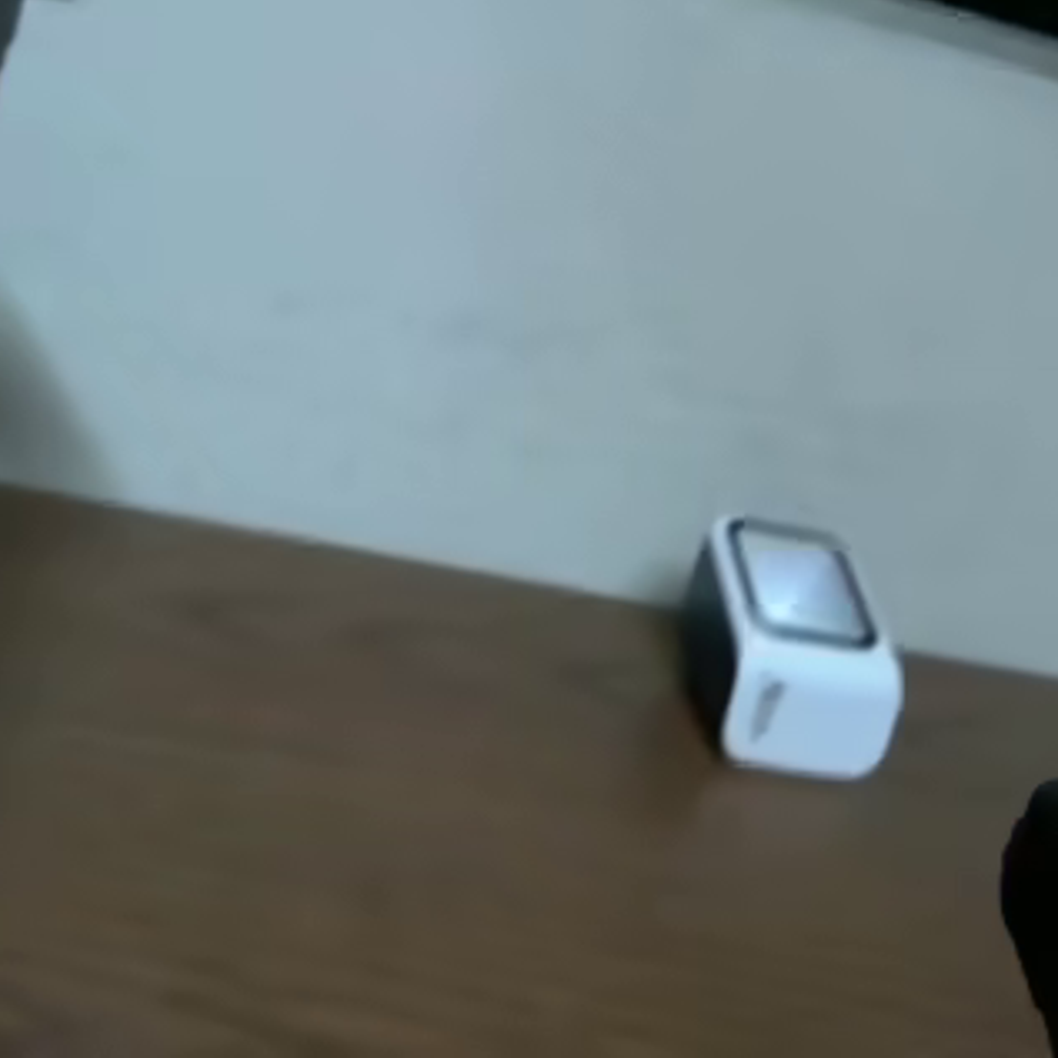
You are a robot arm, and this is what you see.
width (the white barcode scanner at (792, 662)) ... 10.3 centimetres
